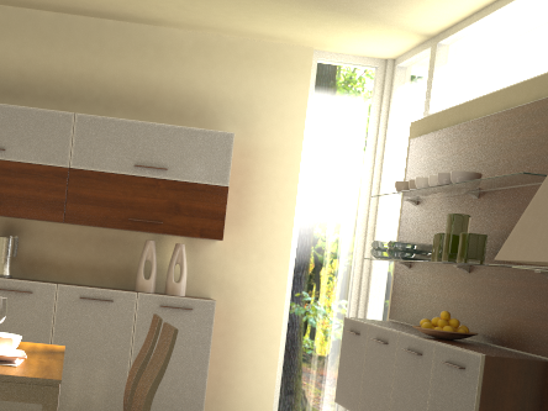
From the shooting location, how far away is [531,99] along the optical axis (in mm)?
5649

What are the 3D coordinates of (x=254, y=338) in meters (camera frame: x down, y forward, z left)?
(1.02, 8.33, 0.15)

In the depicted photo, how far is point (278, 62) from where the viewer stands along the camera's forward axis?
27.7ft

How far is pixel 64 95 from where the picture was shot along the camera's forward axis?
26.7ft

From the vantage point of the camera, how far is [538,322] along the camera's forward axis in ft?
16.7

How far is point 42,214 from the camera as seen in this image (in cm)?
774

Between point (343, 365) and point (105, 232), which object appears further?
point (105, 232)

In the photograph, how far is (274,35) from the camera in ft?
26.9

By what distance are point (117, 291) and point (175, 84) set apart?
64.6 inches

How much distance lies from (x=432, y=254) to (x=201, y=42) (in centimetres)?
307

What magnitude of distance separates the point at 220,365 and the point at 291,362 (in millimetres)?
592

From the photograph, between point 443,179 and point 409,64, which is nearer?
point 443,179

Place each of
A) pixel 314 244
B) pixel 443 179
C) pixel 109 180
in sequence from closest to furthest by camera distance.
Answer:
1. pixel 443 179
2. pixel 109 180
3. pixel 314 244

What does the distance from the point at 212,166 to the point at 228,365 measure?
5.07 ft

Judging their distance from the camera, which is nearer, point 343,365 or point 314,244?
point 343,365

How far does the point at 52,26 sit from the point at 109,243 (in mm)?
1651

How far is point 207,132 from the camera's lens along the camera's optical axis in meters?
7.98

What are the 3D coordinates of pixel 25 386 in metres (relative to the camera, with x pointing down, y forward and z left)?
(0.70, 4.14, 0.96)

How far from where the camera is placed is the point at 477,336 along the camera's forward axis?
5807 millimetres

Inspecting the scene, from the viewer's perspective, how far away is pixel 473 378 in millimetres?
4846

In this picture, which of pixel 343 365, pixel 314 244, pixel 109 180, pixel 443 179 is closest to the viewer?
pixel 443 179

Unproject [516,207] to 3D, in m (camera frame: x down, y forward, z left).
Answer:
(0.02, 5.53, -1.20)

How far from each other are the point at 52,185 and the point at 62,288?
734 millimetres
